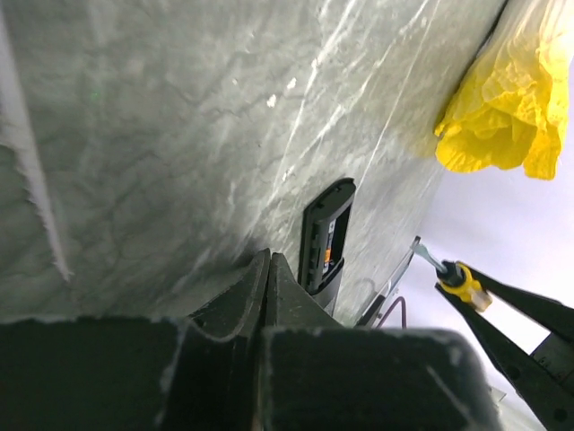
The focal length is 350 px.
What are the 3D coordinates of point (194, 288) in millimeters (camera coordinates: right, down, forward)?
(-32, 25, 121)

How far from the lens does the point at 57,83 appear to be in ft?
0.193

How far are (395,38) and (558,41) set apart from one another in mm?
265

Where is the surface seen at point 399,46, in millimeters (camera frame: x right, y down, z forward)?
(58, -87, 176)

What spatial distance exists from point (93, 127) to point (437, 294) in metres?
0.796

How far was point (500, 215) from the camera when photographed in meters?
0.612

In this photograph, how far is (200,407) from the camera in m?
0.044

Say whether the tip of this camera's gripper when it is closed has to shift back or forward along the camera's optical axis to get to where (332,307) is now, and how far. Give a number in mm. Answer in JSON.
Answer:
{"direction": "forward", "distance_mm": 107}

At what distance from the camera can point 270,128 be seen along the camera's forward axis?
0.116 metres

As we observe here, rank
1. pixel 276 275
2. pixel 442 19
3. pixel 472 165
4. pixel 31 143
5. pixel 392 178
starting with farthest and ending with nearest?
1. pixel 472 165
2. pixel 392 178
3. pixel 442 19
4. pixel 276 275
5. pixel 31 143

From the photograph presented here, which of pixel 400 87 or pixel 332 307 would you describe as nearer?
pixel 400 87

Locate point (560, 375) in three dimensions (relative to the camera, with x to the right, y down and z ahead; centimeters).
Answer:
(14.7, 8.5, 18.6)

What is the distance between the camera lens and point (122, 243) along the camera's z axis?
0.086 metres

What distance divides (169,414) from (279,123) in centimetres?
10.0

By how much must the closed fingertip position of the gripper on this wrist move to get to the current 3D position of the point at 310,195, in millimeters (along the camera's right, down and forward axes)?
(18, -28, 18)

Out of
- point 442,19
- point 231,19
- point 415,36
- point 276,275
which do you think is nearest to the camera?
point 231,19

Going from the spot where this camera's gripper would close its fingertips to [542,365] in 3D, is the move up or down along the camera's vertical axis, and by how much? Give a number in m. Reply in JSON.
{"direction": "down", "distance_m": 0.066}

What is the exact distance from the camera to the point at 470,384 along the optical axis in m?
0.031

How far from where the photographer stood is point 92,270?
0.083m

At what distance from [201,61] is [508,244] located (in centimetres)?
69.2

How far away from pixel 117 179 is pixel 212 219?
39 mm

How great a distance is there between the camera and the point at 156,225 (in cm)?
9.3

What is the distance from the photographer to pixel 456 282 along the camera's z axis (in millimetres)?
211

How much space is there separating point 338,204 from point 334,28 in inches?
3.13

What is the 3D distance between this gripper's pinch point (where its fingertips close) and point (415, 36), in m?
0.145

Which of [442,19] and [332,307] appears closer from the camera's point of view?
[442,19]

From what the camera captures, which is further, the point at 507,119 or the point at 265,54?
the point at 507,119
